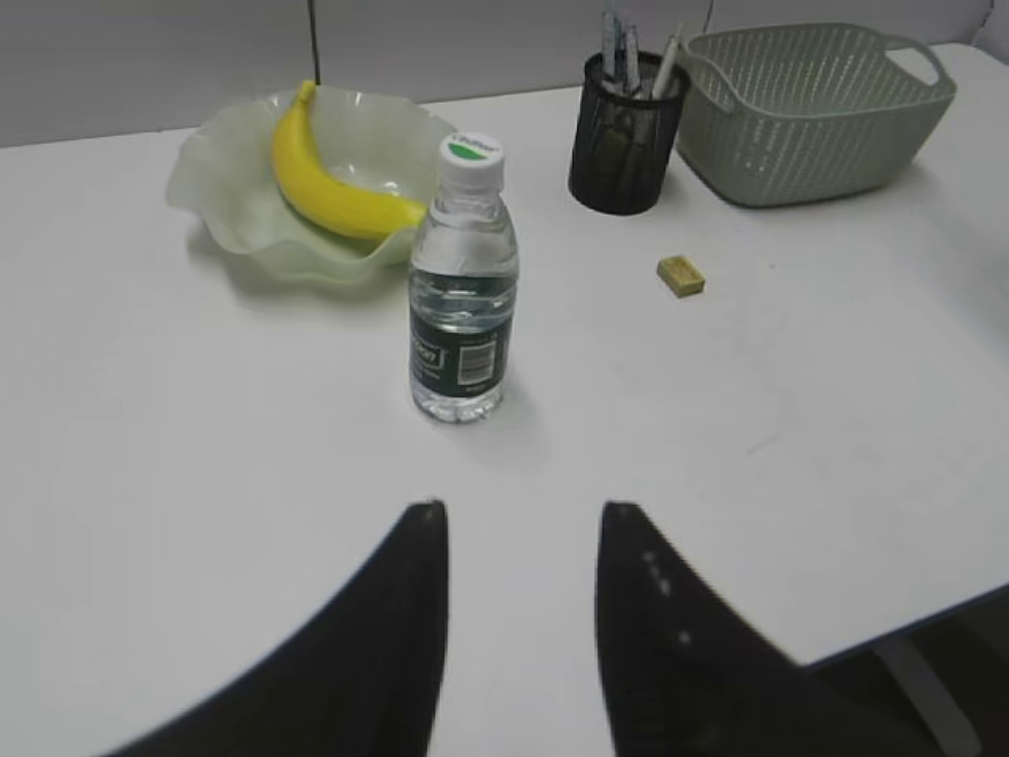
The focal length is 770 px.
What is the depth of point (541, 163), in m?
0.674
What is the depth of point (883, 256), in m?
0.617
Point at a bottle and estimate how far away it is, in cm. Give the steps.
Location: (461, 284)
Edge pixels: (409, 277), (517, 277)
Span in the image = 517 - 409 = 108 px
Actual span ~ 5.6 cm
Distance = focal length * actual span / span in the image = 770 * 5.6 / 108 = 39.9 cm
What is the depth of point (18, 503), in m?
0.402
